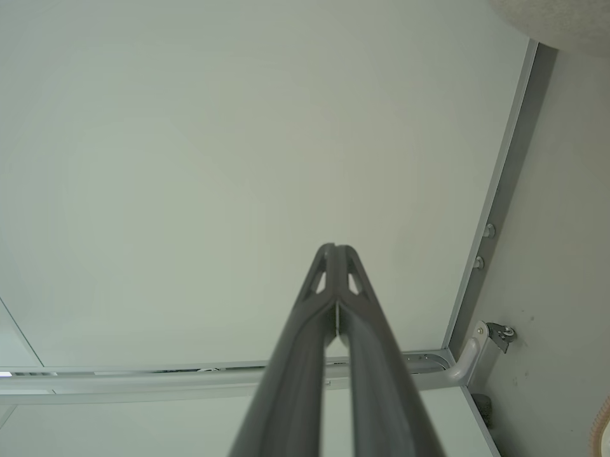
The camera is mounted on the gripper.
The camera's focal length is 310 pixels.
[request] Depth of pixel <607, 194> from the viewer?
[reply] Roughly 0.456 m from the viewpoint.
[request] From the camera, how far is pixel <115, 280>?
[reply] Pixel <115, 280> sits about 0.745 m away.
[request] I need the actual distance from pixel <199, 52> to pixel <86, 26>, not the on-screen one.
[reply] Somewhere around 0.180 m.
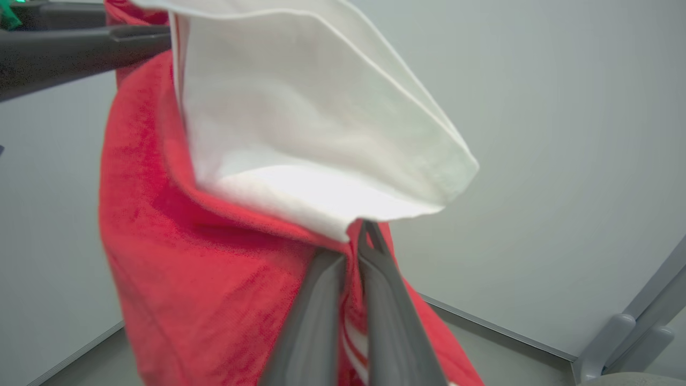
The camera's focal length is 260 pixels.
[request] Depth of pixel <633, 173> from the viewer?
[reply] Roughly 0.412 m from the viewpoint.
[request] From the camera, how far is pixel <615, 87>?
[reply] Pixel <615, 87> sits about 0.383 m away.
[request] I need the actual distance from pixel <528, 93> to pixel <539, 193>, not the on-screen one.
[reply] Somewhere around 0.186 m.
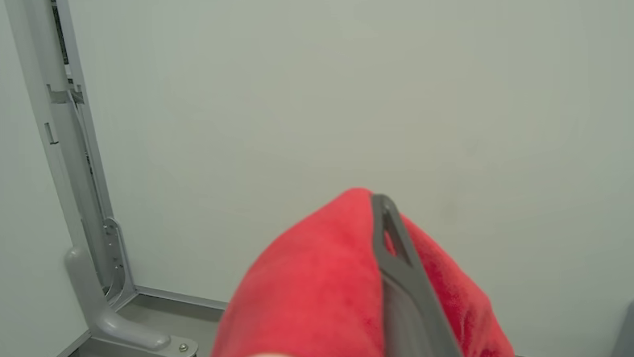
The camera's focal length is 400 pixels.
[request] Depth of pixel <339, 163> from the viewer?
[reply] Roughly 0.633 m from the viewpoint.
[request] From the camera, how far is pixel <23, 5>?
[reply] Pixel <23, 5> sits about 0.573 m away.
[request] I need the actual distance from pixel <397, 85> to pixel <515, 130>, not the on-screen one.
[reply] Somewhere around 0.179 m.
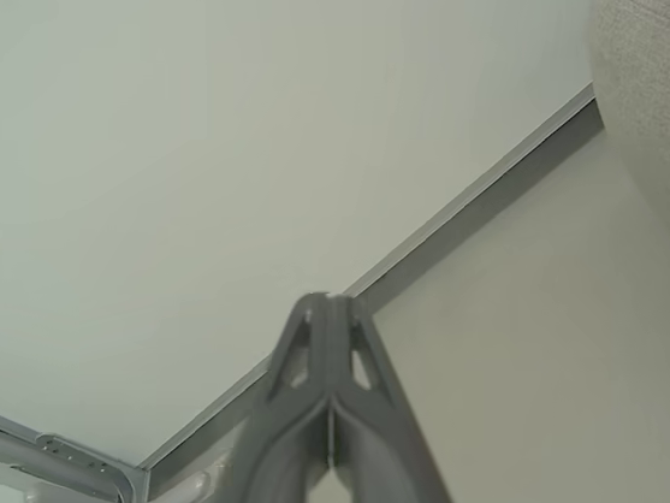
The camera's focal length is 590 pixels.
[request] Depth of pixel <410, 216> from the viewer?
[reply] Roughly 0.741 m from the viewpoint.
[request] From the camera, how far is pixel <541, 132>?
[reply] Pixel <541, 132> sits about 0.706 m away.
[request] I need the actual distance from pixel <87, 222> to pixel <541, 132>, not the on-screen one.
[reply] Somewhere around 0.542 m.
